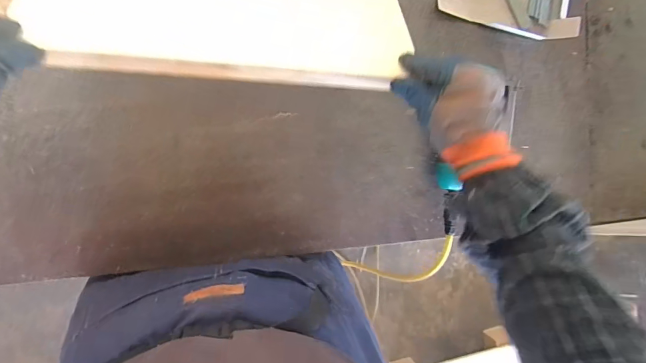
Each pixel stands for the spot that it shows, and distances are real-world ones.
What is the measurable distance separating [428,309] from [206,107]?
4.214 feet

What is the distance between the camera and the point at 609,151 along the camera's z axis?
2.372 ft

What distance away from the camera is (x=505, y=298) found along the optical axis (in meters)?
0.395

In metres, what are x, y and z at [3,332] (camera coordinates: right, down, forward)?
(-1.035, 0.488, 1.197)

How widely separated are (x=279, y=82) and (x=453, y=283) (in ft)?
4.284

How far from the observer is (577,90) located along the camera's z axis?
709 millimetres

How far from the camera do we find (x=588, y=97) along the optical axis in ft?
2.346

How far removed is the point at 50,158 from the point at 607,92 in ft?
2.933

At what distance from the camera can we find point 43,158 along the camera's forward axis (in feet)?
1.640

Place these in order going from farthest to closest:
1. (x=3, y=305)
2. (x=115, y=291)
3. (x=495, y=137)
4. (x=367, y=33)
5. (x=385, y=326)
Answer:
(x=385, y=326)
(x=3, y=305)
(x=367, y=33)
(x=115, y=291)
(x=495, y=137)

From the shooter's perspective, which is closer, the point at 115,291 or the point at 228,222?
the point at 115,291

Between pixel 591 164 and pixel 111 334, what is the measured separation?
2.588 ft

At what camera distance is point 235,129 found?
0.573m

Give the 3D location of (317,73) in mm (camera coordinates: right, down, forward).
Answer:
(-7, -123, 439)

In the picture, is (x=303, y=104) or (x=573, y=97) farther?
(x=573, y=97)

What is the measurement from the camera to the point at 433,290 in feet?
5.060

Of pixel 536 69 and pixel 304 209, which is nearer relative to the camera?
pixel 304 209

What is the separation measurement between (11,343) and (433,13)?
5.058ft

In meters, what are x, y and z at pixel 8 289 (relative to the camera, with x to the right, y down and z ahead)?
(-1.018, 0.348, 1.192)

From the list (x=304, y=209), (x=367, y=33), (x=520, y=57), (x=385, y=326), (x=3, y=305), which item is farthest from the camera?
(x=385, y=326)

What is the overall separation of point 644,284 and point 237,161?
2043mm

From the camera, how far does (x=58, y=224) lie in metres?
0.513

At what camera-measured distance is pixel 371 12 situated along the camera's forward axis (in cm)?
54.3
